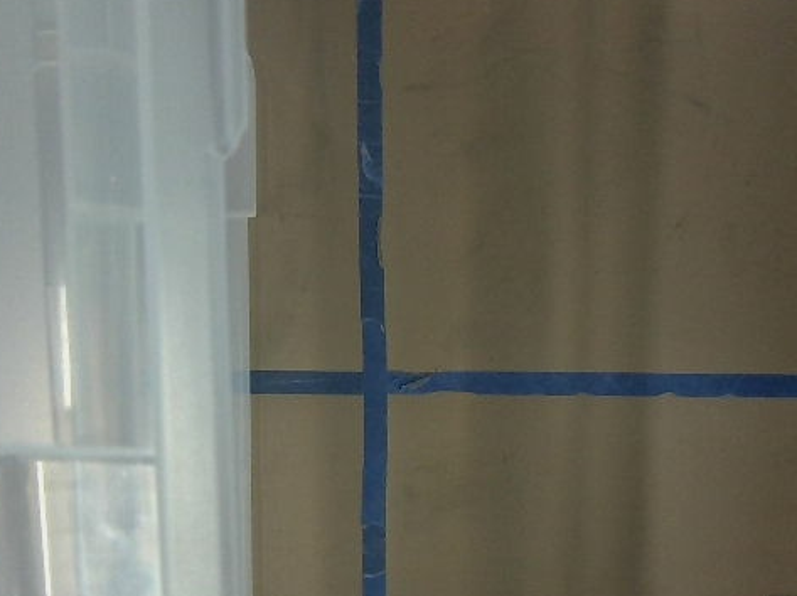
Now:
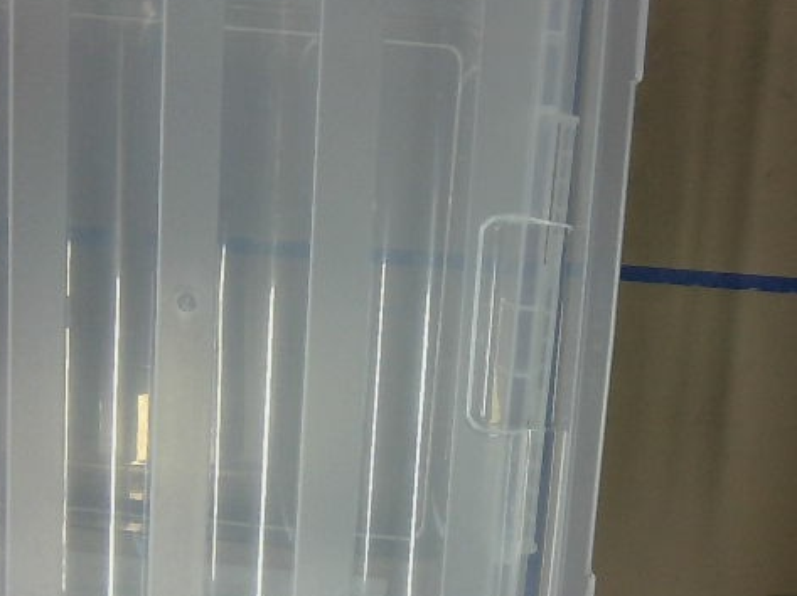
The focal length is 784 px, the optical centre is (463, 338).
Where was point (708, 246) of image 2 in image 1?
[597, 336]
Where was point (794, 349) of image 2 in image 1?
[737, 477]
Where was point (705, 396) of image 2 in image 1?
[610, 553]
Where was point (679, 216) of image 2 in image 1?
[551, 294]
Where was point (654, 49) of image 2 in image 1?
[492, 47]
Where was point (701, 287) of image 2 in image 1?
[592, 395]
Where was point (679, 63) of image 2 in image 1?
[532, 65]
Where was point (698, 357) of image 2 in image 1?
[595, 498]
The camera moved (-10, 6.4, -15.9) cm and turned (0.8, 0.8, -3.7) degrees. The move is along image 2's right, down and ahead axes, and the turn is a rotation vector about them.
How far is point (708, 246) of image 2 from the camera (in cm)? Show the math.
In image 1: (597, 336)
Lens distortion: small
Corrected for the turn = (597, 336) rotated by (-0.8, -0.8, 3.7) degrees = (585, 355)
Shift in x = 585 - 708 = -123 px
Pixels from centre = 585 - 463 = 122 px
Depth = (focal length · move right - pixels from centre · move ahead) / shift = (784 · (-10) - 122 · (-15.9)) / (-123) = (-7840 - (-1939.8)) / (-123) = -5900.2 / (-123) = 48.0 cm
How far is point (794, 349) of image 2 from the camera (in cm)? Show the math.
In image 1: (737, 477)
Lens distortion: small
Corrected for the turn = (737, 477) rotated by (-0.8, -0.8, 3.7) degrees = (716, 505)
Shift in y = 505 - 349 = 156 px
Pixels from centre = 505 - 338 = 167 px
Depth = (focal length · move down - pixels from centre · move ahead) / shift = (784 · 6.4 - 167 · (-15.9)) / 156 = (5017.6 - (-2655.3)) / 156 = 7672.9 / 156 = 49.2 cm
